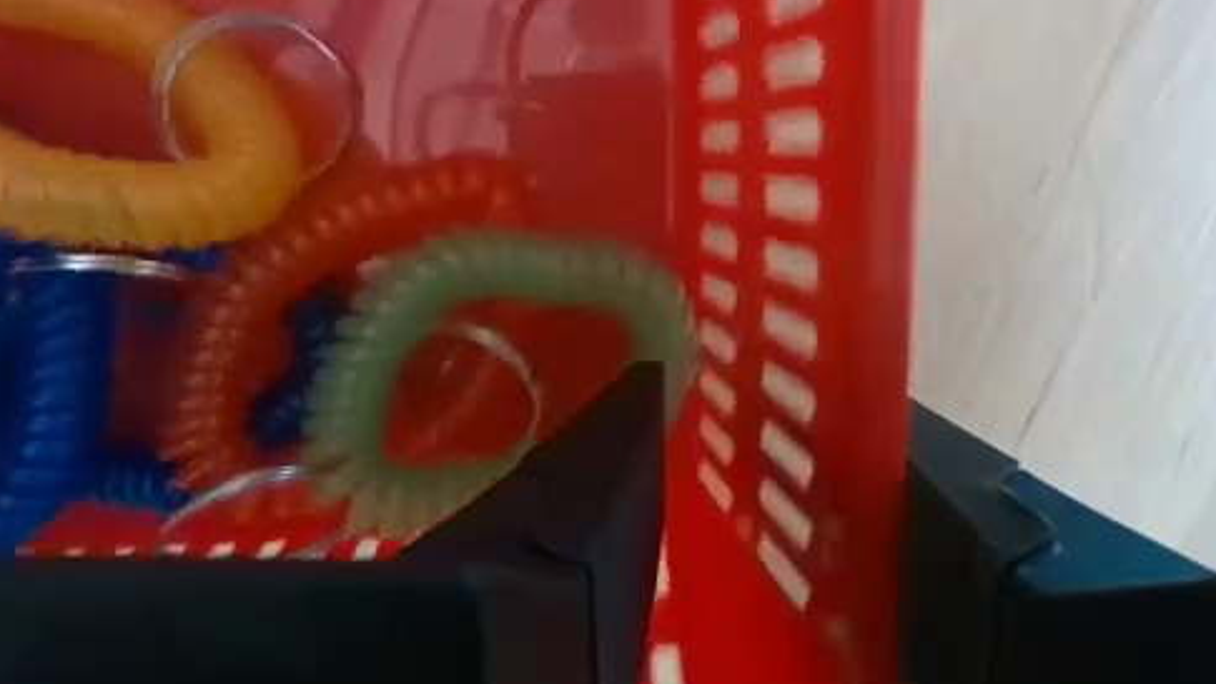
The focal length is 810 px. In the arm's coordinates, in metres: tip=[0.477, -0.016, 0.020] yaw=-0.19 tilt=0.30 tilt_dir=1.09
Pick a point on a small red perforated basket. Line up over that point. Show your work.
Small red perforated basket: pixel (796, 176)
Spot straight below the gripper: (739, 399)
Error right in the image ≈ 0.003 m
Error up in the image ≈ 0.029 m
Image right, in the arm's axes = (cos(yaw), sin(yaw)) = (cos(-0.19), sin(-0.19)) = (0.982, -0.189)
Image up, in the arm's axes = (-sin(yaw), cos(yaw)) = (0.189, 0.982)
Move = error right × image right + error up × image up = 0.003 × (0.982, -0.189) + 0.029 × (0.189, 0.982) = (0.008, 0.028) m
Goal = tip + move = (0.477, -0.016) + (0.008, 0.028) = (0.485, 0.012) m
Length of the move = √(0.008² + 0.028²) = 0.029 m
Lined up before moving (within 0.02 m)? 0.029 ≥ 0.02, so no
